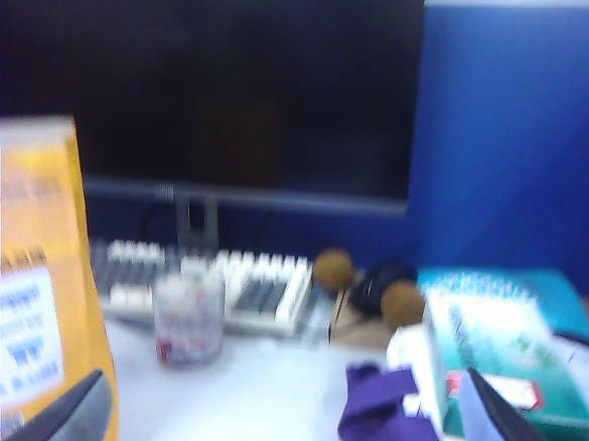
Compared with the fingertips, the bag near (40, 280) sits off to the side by 6.9 inches left.
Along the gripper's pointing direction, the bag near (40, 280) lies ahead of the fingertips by 6.0 inches.
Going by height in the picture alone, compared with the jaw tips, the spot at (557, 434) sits lower.
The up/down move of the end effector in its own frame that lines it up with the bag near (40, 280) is 4.5 inches down.
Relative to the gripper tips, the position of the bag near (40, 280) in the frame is higher.
